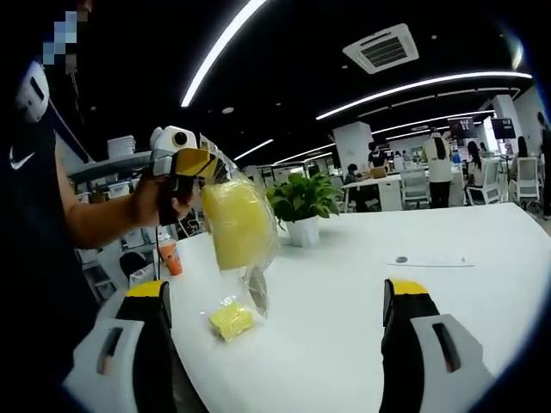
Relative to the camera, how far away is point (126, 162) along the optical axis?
161.2 cm

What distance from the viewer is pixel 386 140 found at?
5340mm

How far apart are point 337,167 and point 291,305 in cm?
589.2

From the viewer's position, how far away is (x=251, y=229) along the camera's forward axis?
4.77 inches

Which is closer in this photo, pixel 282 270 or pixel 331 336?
pixel 331 336

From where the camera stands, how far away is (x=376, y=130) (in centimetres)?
530.5

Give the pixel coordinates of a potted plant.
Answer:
(301, 205)

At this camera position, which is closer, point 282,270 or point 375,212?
point 282,270

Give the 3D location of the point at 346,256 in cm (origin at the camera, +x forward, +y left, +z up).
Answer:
(59.1, -24.6, -19.1)

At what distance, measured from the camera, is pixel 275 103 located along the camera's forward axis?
3363 millimetres

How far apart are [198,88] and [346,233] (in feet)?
8.283

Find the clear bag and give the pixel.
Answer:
[239,225]

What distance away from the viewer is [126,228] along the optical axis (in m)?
0.234

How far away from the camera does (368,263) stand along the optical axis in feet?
1.627

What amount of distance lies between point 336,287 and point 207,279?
48.7 cm

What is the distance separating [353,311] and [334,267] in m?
0.227

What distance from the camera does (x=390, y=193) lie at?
2680mm

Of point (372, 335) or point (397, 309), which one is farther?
point (372, 335)

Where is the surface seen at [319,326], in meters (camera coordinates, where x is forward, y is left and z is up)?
(0.305, -0.089, -0.256)
